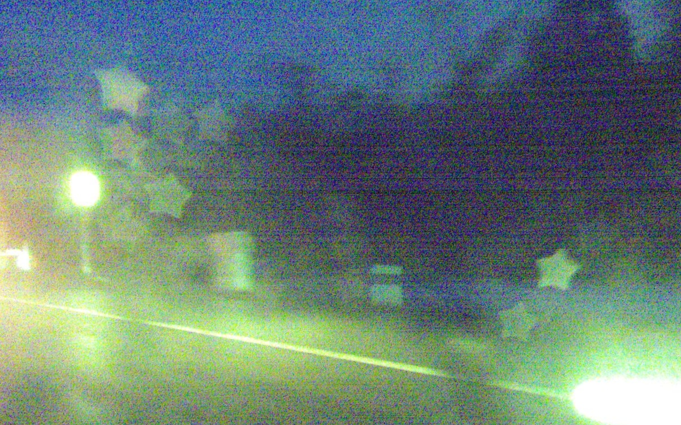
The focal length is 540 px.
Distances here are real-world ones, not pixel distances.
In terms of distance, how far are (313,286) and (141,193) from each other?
28.1 meters

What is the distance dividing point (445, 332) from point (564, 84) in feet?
54.1

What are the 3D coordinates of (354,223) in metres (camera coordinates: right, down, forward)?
(0.56, 0.40, 20.04)

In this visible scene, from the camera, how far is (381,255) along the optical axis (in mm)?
19116

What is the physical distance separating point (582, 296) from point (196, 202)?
2329 centimetres

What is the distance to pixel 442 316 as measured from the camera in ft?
35.9

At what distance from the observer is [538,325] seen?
31.5 ft

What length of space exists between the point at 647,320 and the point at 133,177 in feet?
122

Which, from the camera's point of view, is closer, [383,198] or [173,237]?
[383,198]

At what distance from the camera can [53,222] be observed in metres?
53.7

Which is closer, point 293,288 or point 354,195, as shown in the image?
point 293,288

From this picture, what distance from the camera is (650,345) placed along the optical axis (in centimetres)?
1259

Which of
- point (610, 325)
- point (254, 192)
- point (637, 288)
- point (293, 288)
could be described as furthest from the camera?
point (254, 192)

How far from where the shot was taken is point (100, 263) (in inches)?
1362

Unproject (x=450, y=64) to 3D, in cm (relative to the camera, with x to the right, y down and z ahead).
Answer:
(38, -50, 188)

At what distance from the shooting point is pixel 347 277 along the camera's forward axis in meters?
18.4

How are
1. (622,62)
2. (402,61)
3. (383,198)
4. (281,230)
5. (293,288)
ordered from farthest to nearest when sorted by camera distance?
(281,230)
(383,198)
(293,288)
(402,61)
(622,62)

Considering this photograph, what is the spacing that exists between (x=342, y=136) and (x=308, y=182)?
491 cm

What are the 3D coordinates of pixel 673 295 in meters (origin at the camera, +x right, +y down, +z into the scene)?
(7.72, 1.87, 11.99)

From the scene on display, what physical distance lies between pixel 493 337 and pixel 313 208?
9.61 metres

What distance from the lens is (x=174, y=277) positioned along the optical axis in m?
24.6

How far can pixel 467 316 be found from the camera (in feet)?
35.3

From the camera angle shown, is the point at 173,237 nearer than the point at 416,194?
No
